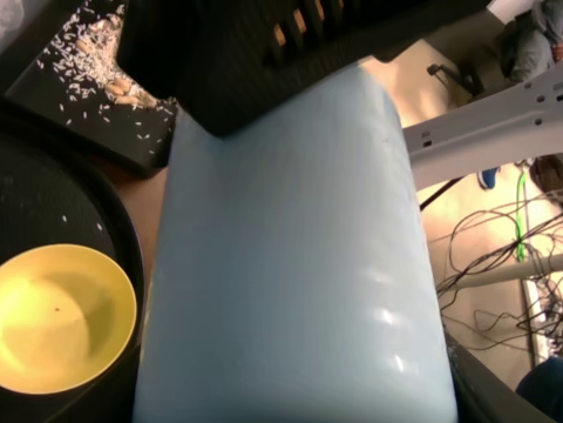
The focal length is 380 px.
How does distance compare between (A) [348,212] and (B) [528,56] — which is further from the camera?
(B) [528,56]

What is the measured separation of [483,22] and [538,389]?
2.116m

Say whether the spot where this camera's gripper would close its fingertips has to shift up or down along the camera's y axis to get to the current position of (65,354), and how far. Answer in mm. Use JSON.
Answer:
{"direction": "down", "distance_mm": 94}

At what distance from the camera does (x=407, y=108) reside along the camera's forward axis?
2.203 metres

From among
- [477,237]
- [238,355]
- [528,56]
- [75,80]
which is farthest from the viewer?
[477,237]

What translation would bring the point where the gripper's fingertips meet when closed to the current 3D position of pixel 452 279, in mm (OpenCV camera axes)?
(769, 271, 1589)

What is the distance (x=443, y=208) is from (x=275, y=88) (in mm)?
2166

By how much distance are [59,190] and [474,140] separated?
1.303 feet

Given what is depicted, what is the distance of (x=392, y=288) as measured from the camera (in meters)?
0.068

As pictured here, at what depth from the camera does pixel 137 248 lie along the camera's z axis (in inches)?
15.65

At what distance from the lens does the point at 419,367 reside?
6.3 centimetres

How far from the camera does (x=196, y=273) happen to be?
0.069 m

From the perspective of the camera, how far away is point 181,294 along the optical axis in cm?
6.9

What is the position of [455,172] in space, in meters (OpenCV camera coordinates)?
(0.157, -0.035, 0.336)

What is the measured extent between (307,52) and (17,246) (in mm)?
390

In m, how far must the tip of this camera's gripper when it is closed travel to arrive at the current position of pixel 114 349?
0.302

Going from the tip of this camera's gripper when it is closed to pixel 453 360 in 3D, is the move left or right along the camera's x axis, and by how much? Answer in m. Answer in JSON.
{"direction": "right", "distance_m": 0.030}

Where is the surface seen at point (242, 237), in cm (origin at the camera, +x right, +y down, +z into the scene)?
(-0.7, 0.5, 6.8)

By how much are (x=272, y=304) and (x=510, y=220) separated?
103.98 inches

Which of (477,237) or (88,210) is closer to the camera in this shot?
(88,210)

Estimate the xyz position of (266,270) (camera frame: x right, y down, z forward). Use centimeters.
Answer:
(-0.2, 1.0, 6.5)

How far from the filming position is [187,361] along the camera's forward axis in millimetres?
63

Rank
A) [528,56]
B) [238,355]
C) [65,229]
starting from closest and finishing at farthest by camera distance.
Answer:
[238,355], [65,229], [528,56]

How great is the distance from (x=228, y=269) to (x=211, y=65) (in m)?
0.034

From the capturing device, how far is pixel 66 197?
39.7 cm

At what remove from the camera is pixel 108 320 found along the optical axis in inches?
14.58

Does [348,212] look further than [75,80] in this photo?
No
